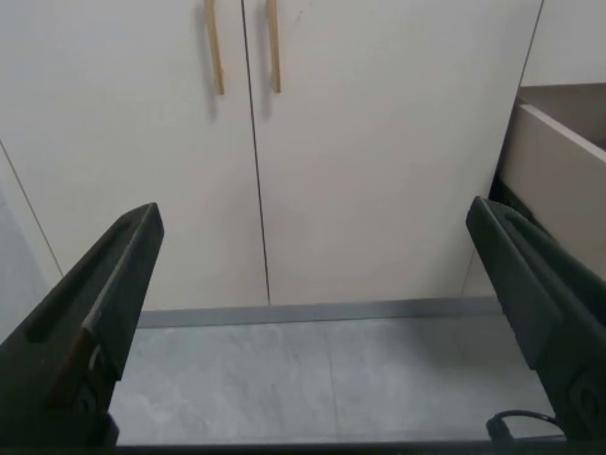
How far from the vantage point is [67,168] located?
658mm

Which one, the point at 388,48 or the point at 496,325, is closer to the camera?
the point at 388,48

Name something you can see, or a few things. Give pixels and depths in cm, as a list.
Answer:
- cabinet doors (362, 151): 67.4 cm

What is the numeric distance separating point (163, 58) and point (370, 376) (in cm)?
69.6

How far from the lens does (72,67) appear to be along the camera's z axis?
57.1cm

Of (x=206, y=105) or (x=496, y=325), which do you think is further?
(x=496, y=325)

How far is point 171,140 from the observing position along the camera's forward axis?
0.643m

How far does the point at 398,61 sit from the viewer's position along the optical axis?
0.595 m

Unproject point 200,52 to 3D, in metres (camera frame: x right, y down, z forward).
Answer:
(-0.145, -0.246, 0.570)

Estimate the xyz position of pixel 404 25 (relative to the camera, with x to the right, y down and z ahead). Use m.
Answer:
(0.139, -0.277, 0.567)

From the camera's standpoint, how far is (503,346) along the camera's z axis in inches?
34.99

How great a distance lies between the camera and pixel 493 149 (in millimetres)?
688

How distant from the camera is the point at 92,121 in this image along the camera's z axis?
617mm

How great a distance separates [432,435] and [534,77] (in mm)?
620

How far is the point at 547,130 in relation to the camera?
0.597 m

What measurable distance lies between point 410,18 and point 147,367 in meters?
0.829

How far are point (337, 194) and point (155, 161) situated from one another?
0.310m
